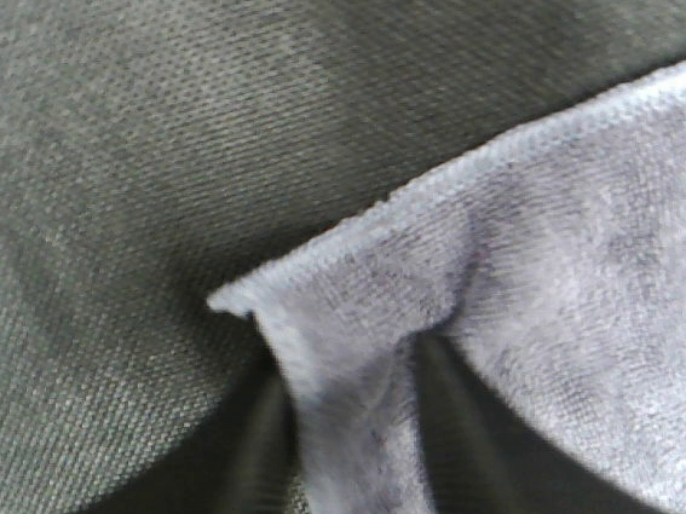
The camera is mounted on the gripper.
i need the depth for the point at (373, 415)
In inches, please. 4.7 inches
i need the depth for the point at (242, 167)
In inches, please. 4.7 inches
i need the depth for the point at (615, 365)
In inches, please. 4.9 inches
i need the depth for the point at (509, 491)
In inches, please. 2.7 inches
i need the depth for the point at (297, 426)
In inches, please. 4.4 inches
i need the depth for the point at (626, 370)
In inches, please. 4.9 inches
